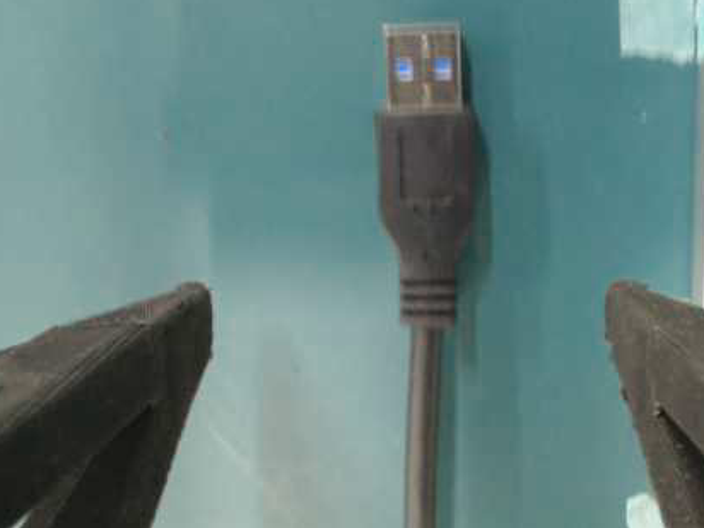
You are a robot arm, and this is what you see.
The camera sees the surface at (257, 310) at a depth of nineteen centimetres.
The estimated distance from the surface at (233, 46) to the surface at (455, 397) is seven centimetres.
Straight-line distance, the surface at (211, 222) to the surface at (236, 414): four centimetres.
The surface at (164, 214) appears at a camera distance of nineteen centimetres.
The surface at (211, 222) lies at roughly nineteen centimetres from the camera.
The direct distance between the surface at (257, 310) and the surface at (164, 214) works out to two centimetres.
